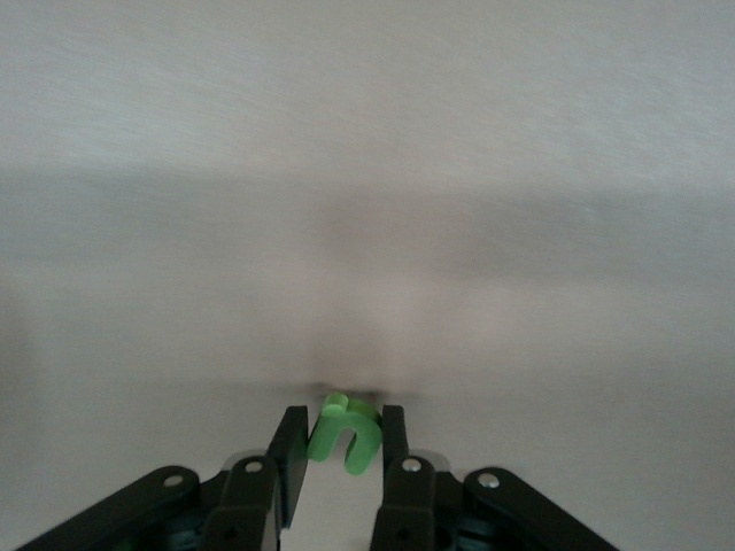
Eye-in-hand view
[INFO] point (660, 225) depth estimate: 148 millimetres
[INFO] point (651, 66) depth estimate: 136 millimetres
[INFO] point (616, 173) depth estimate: 144 millimetres
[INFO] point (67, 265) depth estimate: 158 millimetres
